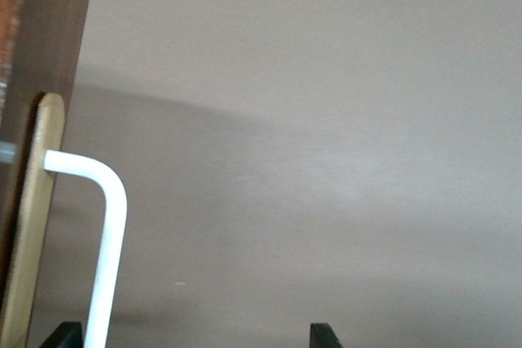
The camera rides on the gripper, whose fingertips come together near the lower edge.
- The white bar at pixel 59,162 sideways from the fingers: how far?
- 4.7 cm left
